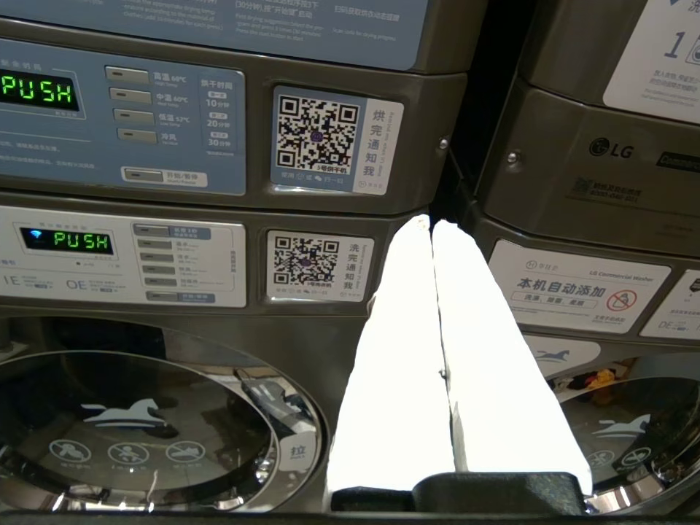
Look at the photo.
Question: For this image, determine the depth of the spot at pixel (87, 170).
Answer: Seen from the camera, the spot at pixel (87, 170) lies at a depth of 15.2in.

Question: How much distance separates the camera from the spot at pixel (4, 314)?
Answer: Along the camera's viewing axis, the spot at pixel (4, 314) is 19.3in out.

Question: What's the range from the camera to the spot at pixel (547, 82)?
Answer: Relative to the camera, the spot at pixel (547, 82) sits at a depth of 14.7in.

Question: Check whether the spot at pixel (278, 456) lies at a greater depth than the spot at pixel (322, 197). Answer yes or no.
Answer: yes

